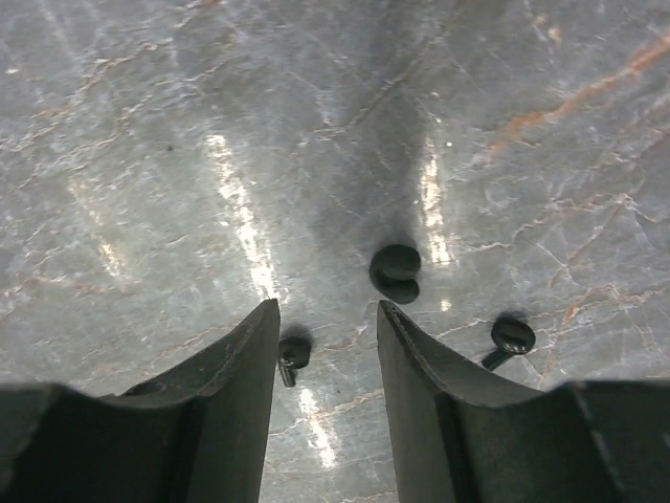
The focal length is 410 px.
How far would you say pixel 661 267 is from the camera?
0.17 m

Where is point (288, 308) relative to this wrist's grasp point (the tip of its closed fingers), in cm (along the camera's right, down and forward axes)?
(-1.9, 0.6, 4.7)

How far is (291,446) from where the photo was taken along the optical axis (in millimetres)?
232

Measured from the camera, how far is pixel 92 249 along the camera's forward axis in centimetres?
19.2

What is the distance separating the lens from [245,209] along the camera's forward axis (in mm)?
178

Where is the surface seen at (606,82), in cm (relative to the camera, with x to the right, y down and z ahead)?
(9.9, -6.2, 14.7)

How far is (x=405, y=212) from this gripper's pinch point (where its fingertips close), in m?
0.06

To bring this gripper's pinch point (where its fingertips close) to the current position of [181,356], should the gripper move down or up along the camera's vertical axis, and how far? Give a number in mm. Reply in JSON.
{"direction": "down", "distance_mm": 34}

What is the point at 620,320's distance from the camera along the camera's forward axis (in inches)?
7.22

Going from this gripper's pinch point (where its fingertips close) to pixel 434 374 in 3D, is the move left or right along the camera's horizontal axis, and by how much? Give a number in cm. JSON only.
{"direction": "right", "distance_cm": 2.2}

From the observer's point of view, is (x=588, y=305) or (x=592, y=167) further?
(x=588, y=305)

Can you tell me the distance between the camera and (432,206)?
170 mm

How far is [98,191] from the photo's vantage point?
0.18 metres

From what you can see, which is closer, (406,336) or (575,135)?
(406,336)

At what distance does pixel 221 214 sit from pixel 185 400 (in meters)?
0.13

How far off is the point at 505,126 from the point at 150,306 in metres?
0.18

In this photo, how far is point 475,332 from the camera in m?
0.19

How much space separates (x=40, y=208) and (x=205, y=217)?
0.08 meters

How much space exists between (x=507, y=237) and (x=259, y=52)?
12.4cm

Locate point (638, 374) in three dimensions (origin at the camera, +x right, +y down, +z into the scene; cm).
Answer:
(14.6, 5.8, 19.4)

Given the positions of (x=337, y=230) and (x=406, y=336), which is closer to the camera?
(x=406, y=336)

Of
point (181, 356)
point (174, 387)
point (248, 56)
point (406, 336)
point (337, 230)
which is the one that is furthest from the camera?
point (181, 356)

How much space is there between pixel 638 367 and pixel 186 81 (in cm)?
23.8

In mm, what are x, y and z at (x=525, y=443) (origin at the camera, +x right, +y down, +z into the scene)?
(21, 21, 45)

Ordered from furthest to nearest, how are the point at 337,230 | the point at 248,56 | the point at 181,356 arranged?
the point at 181,356 → the point at 337,230 → the point at 248,56

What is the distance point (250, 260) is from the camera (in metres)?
0.19

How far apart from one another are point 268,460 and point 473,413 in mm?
220
